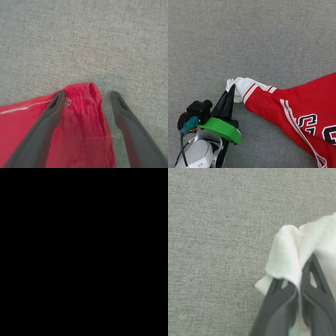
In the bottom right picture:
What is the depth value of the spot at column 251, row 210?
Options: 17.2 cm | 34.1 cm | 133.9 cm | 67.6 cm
17.2 cm
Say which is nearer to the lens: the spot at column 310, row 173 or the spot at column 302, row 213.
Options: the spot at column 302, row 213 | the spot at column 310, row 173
the spot at column 302, row 213
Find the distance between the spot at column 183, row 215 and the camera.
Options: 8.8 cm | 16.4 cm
16.4 cm
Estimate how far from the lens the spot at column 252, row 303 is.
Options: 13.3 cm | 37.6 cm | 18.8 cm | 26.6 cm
13.3 cm
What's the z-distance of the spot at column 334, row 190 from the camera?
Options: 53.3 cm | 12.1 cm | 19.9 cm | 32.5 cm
19.9 cm
